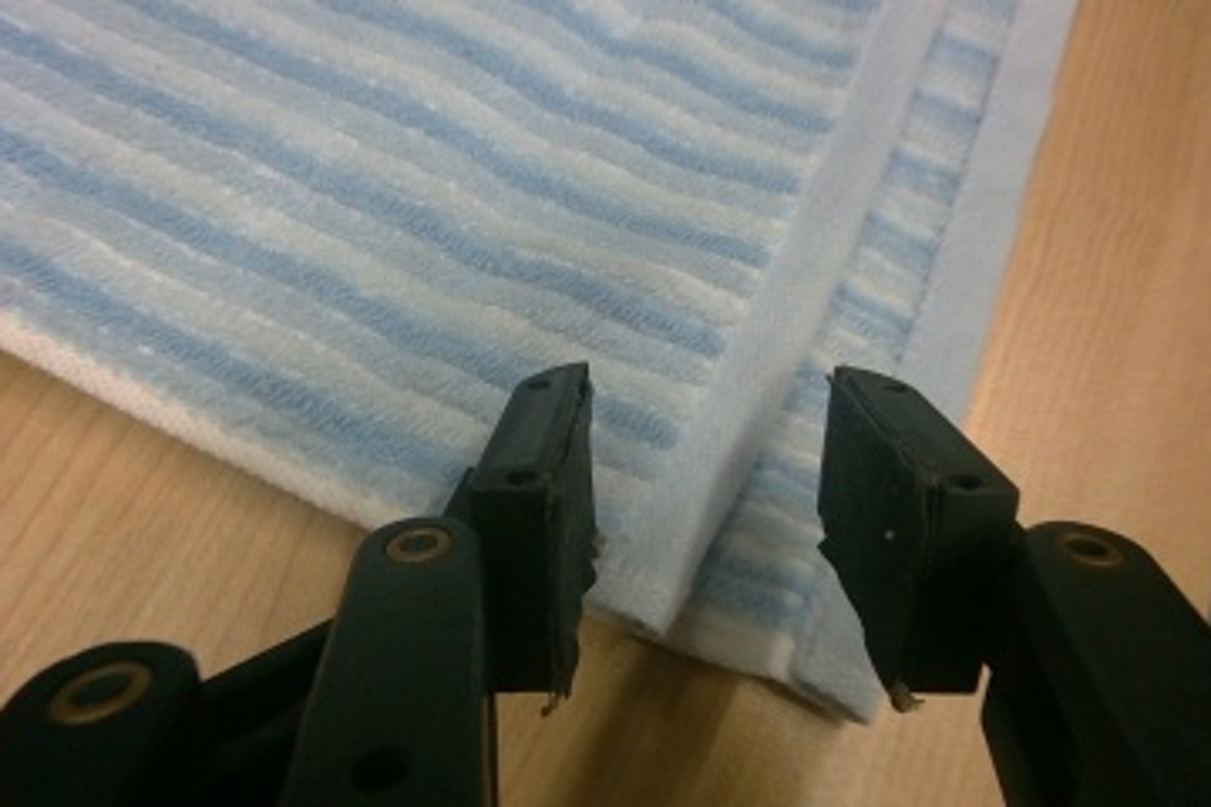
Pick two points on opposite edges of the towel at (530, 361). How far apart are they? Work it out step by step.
Physical size ~ 18.6 cm
Edges: (31, 361), (977, 361)
Size in pixels = 977 - 31 = 946 px
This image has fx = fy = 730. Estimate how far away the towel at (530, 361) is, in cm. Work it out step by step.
Depth = focal length * physical size / size in pixels = 730 * 18.6 / 946 = 14.4 cm
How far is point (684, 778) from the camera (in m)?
0.128
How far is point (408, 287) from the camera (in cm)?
14.8
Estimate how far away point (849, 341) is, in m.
0.154
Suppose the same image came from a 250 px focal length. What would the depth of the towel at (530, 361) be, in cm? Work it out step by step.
Depth = focal length * physical size / size in pixels = 250 * 18.6 / 946 = 4.9 cm
